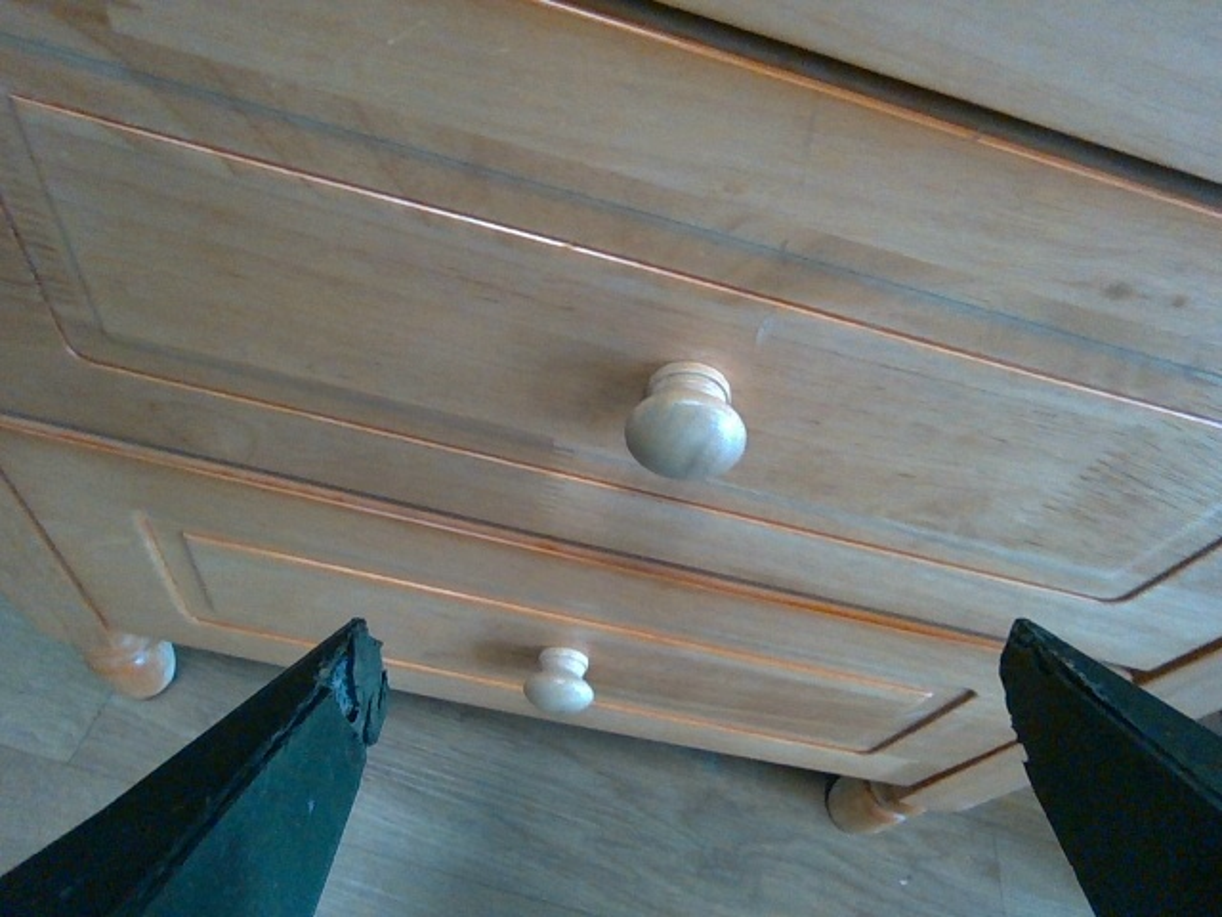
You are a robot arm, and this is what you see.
> The knob at (686, 426) is how far from the camera?
A. 5 cm B. 8 cm C. 28 cm D. 15 cm
D
> Exceeds 1 cm in width: the knob at (686, 426)?
A. No B. Yes
B
